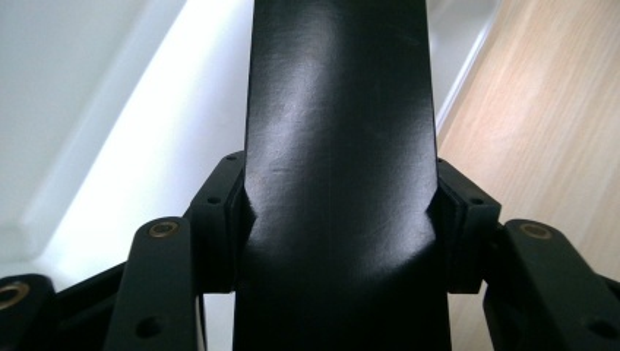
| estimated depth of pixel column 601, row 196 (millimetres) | 183 |
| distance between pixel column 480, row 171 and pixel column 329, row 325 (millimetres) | 152 |
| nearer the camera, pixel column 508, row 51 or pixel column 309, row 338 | pixel column 309, row 338 |
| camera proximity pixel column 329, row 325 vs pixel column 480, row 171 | pixel column 329, row 325 |
